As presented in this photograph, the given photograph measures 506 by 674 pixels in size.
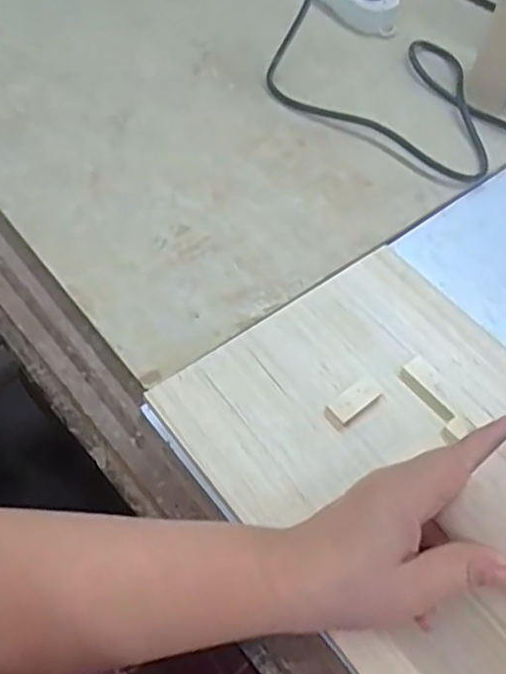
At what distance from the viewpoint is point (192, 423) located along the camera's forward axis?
0.40 meters

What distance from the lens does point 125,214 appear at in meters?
0.52

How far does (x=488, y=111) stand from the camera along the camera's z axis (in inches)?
24.45

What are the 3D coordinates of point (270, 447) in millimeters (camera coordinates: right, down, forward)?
(10, 64, 392)

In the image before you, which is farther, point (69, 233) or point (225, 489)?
point (69, 233)

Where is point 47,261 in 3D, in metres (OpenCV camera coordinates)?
(-0.153, -0.056, 0.494)

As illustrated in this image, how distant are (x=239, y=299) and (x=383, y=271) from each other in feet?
0.34

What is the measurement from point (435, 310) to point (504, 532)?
0.601 feet

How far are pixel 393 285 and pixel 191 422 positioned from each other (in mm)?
172

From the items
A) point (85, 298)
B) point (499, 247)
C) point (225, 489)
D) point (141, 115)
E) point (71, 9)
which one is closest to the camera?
point (225, 489)

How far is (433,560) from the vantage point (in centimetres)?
30.5

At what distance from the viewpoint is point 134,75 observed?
621mm

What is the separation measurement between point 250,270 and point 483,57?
332 millimetres

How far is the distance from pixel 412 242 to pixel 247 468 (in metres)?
0.25

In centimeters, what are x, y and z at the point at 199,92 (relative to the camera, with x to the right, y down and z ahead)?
(-5.0, -22.8, 60.9)

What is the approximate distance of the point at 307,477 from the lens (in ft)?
1.25

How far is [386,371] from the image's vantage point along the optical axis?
0.43m

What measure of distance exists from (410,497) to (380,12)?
562mm

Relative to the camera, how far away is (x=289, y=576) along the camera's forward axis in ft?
0.99

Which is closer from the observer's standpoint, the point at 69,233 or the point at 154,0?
the point at 69,233

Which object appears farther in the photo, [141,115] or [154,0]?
[154,0]

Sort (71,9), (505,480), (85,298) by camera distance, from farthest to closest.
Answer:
(71,9), (85,298), (505,480)

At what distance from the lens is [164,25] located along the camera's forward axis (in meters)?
0.67
